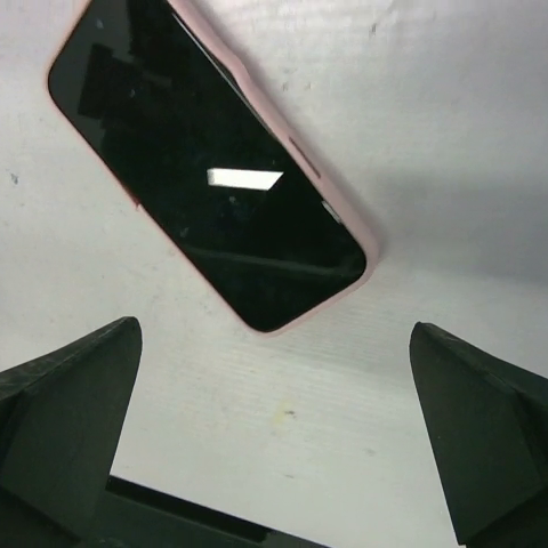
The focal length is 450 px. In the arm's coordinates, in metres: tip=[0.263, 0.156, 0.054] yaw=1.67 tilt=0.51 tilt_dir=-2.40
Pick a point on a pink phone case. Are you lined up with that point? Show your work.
Pink phone case: pixel (199, 25)
Going straight down, the gripper lands at: (310, 272)
Offset right in the image ≈ -0.047 m
Offset up in the image ≈ 0.091 m
Image right, in the arm's axes = (cos(yaw), sin(yaw)) = (cos(1.67), sin(1.67)) = (-0.099, 0.995)
Image up, in the arm's axes = (-sin(yaw), cos(yaw)) = (-0.995, -0.099)
Move = offset right × image right + offset up × image up = -0.047 × (-0.099, 0.995) + 0.091 × (-0.995, -0.099) = (-0.086, -0.056) m
New position = tip + move = (0.263, 0.156) + (-0.086, -0.056) = (0.177, 0.100) m
Length of the move = √((-0.086)² + (-0.056)²) = 0.103 m
Lined up (within 0.02 m)? 0.103 ≥ 0.02, so no
